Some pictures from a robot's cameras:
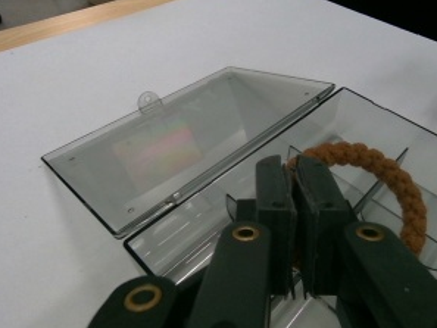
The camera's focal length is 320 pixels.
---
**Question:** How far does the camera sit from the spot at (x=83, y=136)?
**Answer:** approximately 26.0 cm

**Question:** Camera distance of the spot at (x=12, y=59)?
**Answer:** approximately 33.6 cm

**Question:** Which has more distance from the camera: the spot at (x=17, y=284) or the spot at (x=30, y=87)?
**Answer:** the spot at (x=30, y=87)

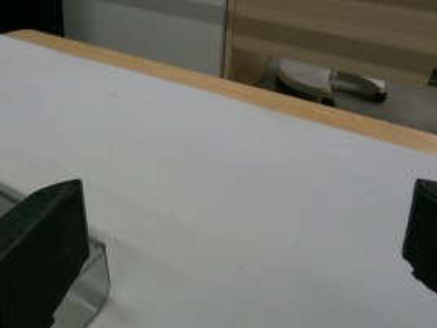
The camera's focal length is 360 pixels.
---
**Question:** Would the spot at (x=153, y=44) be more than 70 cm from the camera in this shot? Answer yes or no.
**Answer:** yes

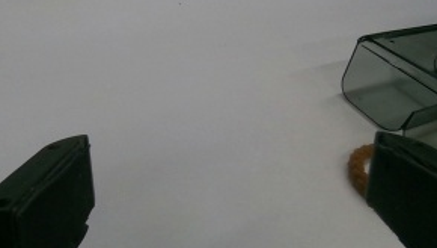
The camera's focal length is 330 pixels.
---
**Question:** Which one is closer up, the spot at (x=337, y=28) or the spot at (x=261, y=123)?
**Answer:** the spot at (x=261, y=123)

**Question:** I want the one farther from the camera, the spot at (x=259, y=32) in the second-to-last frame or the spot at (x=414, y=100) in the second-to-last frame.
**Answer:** the spot at (x=414, y=100) in the second-to-last frame

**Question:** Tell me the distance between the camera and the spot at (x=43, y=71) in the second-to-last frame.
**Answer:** approximately 49.1 cm

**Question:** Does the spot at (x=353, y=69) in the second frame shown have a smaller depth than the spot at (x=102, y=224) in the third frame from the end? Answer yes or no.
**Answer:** no

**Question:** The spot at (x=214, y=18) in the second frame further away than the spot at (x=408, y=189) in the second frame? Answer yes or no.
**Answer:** yes

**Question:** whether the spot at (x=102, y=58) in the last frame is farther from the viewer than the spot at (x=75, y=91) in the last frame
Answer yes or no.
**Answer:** yes

